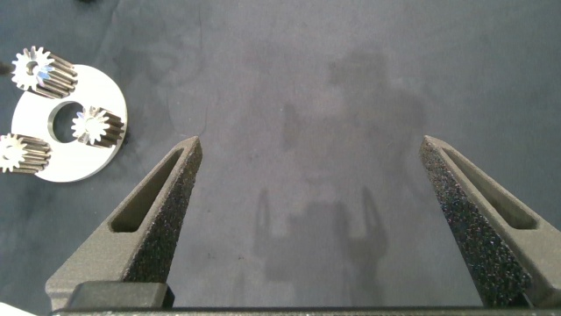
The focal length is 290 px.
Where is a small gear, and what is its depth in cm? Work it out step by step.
Pixel: (44, 73)
Endpoints: (38, 93), (50, 52)
Apparent span = √((50 - 38)² + (93 - 52)²) = 43 px
True span ≈ 4.6 cm
Depth = focal length × true span / apparent span = 290 × 4.6 / 43 = 31.0 cm
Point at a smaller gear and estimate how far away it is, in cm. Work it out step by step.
Pixel: (98, 125)
Endpoints: (91, 145), (104, 109)
Apparent span = √((104 - 91)² + (145 - 109)²) = 38 px
True span ≈ 4.0 cm
Depth = focal length × true span / apparent span = 290 × 4.0 / 38 = 30.5 cm
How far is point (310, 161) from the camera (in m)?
0.297
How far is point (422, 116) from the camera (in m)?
0.292
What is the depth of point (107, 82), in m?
0.327
